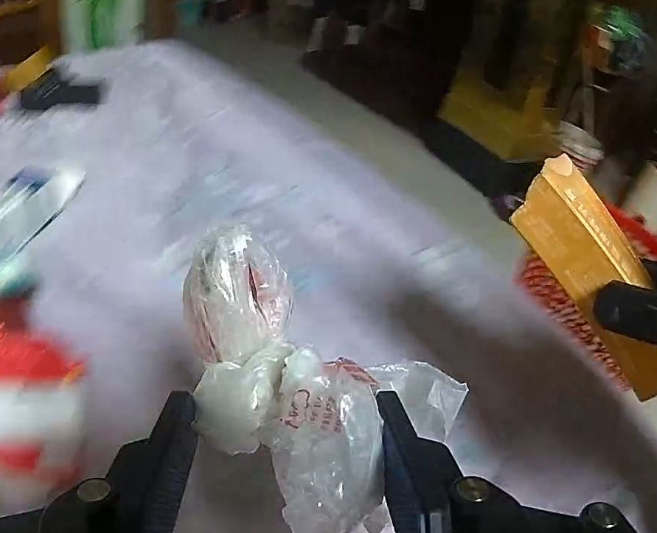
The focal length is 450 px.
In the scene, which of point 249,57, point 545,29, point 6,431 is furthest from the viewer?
point 249,57

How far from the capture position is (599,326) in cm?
15.4

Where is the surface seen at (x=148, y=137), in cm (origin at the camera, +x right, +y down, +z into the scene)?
(-17.4, -12.9, 40.8)

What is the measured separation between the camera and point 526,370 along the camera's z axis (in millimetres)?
262

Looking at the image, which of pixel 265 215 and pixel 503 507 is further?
pixel 265 215

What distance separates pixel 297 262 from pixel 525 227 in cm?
17.2

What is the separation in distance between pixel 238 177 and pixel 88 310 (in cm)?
17.8

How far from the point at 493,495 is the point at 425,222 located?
0.985 feet

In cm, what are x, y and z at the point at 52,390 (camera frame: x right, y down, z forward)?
(-12.6, 5.7, 17.5)

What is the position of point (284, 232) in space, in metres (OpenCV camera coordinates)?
(-0.032, -0.025, 0.326)

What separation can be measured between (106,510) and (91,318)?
0.664ft

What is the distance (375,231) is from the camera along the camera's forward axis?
0.34 meters

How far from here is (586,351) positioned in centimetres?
28.3

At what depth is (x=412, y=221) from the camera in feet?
1.18

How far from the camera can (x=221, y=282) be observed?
0.377 ft

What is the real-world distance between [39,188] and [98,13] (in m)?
0.85

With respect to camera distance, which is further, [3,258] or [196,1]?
[196,1]

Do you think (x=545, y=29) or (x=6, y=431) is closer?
(x=6, y=431)

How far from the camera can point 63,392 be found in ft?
0.58

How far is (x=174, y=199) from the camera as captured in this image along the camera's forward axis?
33.8 cm

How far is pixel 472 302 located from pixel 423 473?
22.7 cm

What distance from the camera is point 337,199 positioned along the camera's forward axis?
1.206ft

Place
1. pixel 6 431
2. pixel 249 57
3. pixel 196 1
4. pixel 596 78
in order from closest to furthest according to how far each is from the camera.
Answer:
1. pixel 6 431
2. pixel 596 78
3. pixel 249 57
4. pixel 196 1
